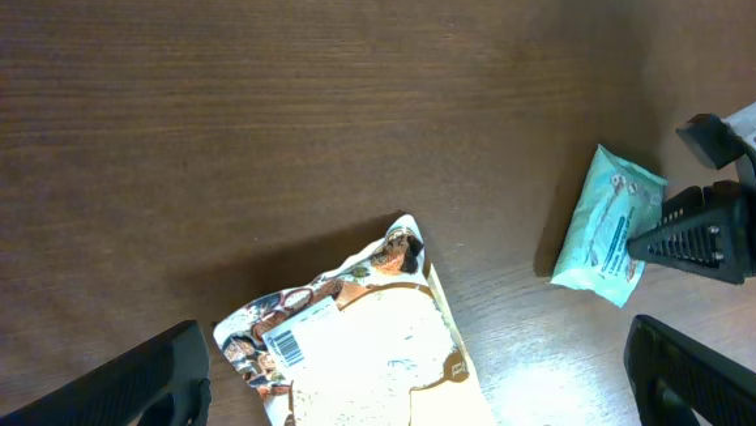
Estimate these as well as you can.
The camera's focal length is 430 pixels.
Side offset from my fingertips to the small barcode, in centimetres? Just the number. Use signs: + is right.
-8
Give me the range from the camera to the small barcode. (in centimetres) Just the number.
27
